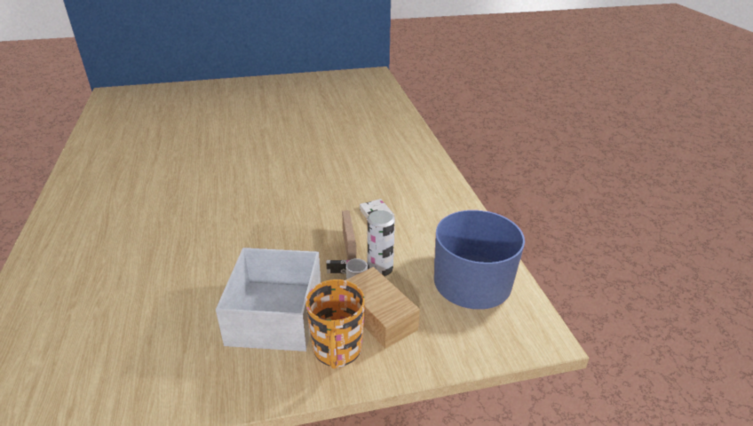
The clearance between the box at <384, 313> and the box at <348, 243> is 7.1 cm.
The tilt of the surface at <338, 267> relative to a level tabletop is 88 degrees.
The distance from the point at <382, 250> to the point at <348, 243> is 7.8 cm.
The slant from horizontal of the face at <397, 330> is 90 degrees.
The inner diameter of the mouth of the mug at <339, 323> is 9.1 cm.
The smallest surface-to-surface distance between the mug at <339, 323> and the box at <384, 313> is 1.9 cm.
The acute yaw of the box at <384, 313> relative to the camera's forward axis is 37 degrees.
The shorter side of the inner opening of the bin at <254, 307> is 13.9 cm.
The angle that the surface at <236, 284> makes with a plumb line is 0 degrees.
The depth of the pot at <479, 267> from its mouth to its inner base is 11.2 cm.
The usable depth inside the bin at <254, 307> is 8.6 cm.
